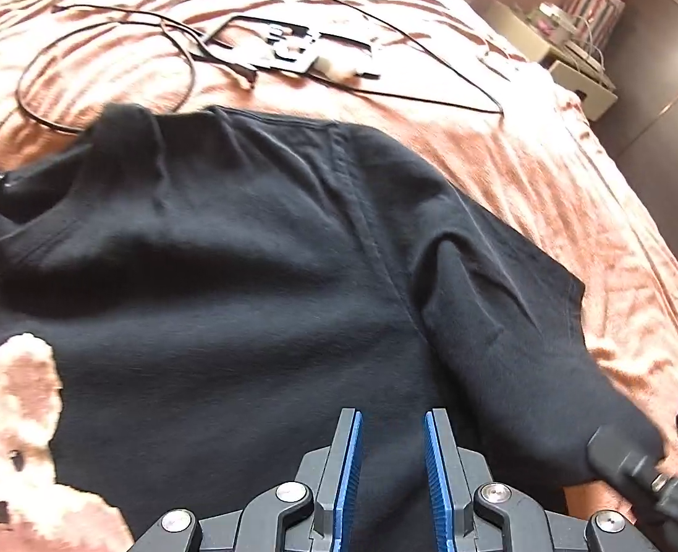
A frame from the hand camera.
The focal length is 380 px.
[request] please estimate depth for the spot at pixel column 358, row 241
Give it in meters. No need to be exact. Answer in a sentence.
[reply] The distance between the lens and the spot at pixel column 358, row 241 is 0.22 m.
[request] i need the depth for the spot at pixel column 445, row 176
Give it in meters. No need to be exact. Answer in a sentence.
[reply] The z-distance from the camera to the spot at pixel column 445, row 176 is 0.26 m.
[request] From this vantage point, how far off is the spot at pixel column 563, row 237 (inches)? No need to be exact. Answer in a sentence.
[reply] The distance from the camera to the spot at pixel column 563, row 237 is 11 in.
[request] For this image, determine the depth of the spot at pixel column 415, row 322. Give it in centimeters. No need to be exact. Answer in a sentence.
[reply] Relative to the camera, the spot at pixel column 415, row 322 sits at a depth of 20 cm.
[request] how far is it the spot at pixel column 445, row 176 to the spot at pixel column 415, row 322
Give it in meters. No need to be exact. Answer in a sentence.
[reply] The 3D distance between the spot at pixel column 445, row 176 and the spot at pixel column 415, row 322 comes to 0.12 m.
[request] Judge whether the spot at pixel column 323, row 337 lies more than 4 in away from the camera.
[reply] yes
